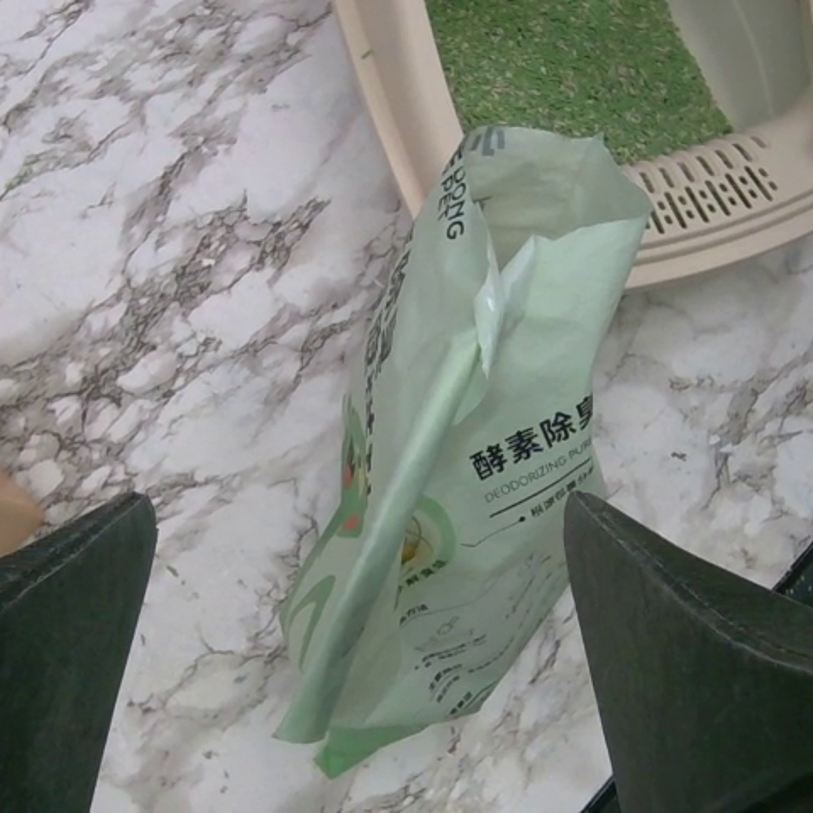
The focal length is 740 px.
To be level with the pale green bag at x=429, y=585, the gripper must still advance 4.5 centimeters.
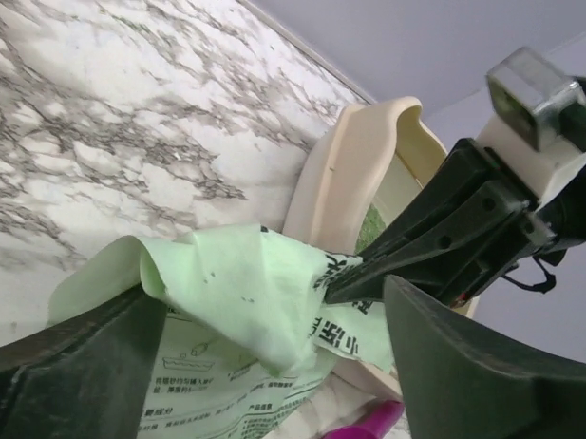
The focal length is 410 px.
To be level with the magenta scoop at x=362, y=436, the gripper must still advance 2.8 centimeters.
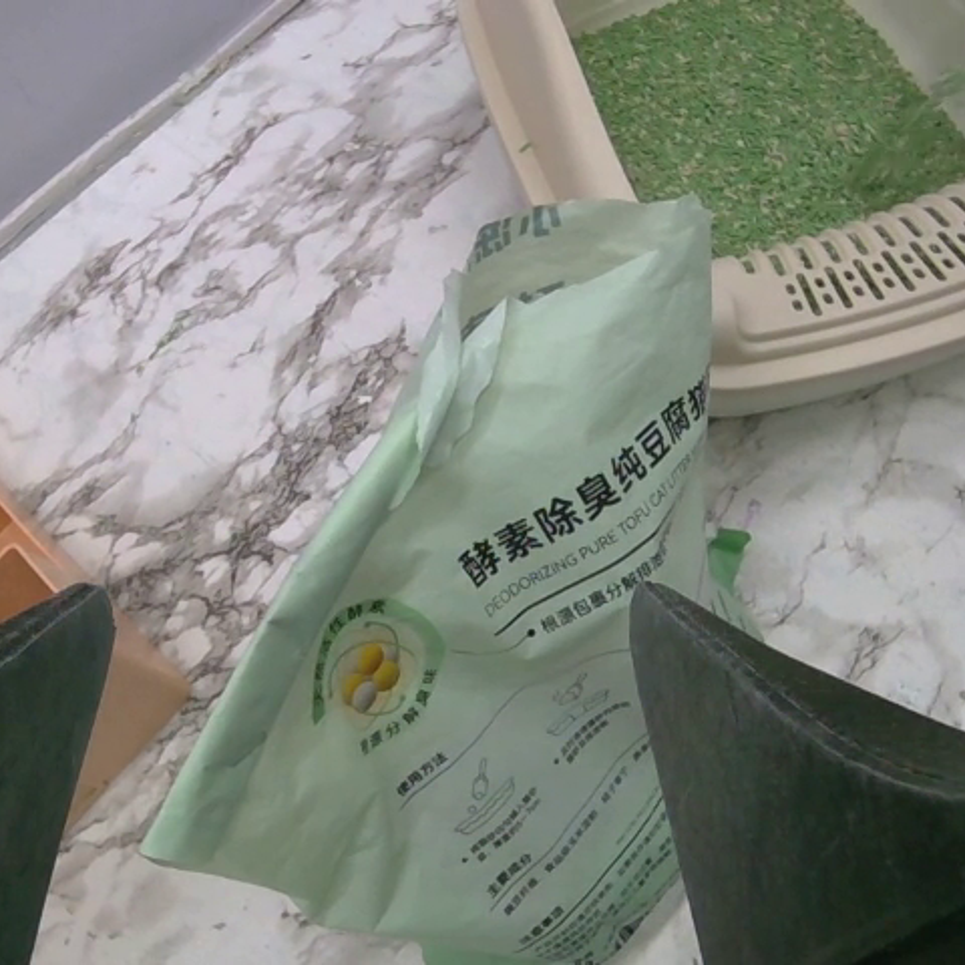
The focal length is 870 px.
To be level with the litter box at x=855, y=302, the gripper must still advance 21.9 centimeters.
